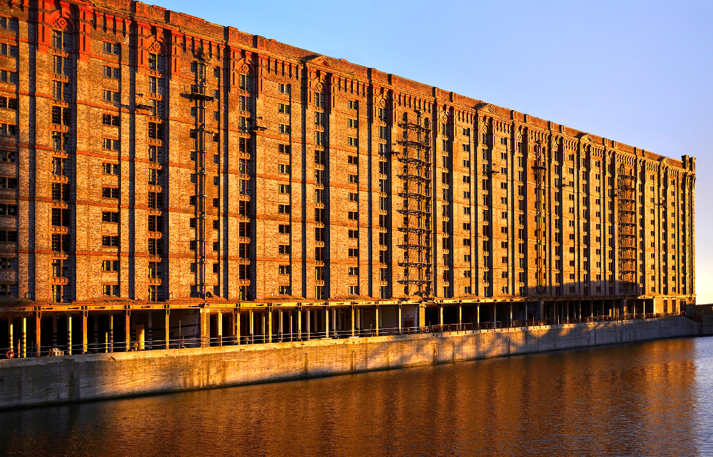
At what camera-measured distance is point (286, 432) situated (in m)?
53.3

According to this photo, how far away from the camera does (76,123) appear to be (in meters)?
72.9

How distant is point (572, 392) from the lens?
7362cm

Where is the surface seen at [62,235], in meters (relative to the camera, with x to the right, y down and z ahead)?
(-27.95, 0.70, 71.94)

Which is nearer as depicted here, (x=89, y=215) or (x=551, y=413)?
(x=551, y=413)

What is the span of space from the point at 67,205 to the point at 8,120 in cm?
924

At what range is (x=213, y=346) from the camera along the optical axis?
77.9m

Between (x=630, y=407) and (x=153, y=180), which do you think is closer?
(x=630, y=407)

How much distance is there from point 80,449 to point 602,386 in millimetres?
51921

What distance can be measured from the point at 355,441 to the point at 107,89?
4509 cm

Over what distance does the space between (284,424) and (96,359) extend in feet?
66.0

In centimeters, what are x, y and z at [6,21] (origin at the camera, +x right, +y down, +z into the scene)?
(-3222, -1906, 6975)

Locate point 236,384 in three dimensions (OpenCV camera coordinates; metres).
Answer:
(-12.12, 15.69, 76.31)

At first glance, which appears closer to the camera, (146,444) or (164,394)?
(146,444)

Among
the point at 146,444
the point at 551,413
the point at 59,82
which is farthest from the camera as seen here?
the point at 59,82

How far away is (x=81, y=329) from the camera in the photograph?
79.2 m

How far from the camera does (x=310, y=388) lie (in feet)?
244

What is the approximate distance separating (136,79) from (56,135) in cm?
1045

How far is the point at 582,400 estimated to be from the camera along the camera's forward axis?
68.4 metres

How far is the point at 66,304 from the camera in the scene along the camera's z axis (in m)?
70.4

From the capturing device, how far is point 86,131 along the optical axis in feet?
241

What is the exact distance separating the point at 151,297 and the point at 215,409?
19.8m

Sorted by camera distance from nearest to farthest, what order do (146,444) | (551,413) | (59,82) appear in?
1. (146,444)
2. (551,413)
3. (59,82)
